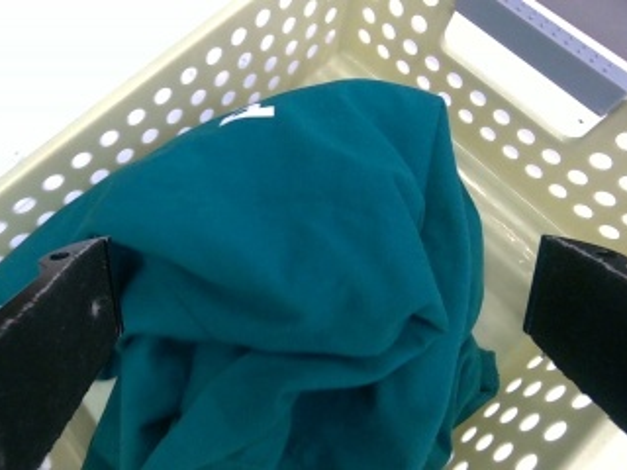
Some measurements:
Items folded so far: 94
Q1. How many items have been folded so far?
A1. 94 items

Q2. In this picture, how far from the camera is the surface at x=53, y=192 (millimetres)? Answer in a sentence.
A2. Relative to the camera, the surface at x=53, y=192 sits at a depth of 172 mm.

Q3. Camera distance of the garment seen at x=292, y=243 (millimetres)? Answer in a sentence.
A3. As far as I can tell, the garment seen at x=292, y=243 is 149 mm from the camera.

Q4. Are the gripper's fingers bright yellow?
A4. No, they're black.

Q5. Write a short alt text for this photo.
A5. A teal piece of fabric lies crumpled in a perforated plastic basket, between two black gripper fingers.

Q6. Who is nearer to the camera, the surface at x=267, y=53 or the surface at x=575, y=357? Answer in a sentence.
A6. Of the surface at x=267, y=53 and the surface at x=575, y=357, the one in front from the camera's view is the surface at x=575, y=357.

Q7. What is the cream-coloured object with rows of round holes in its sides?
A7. A plastic basket

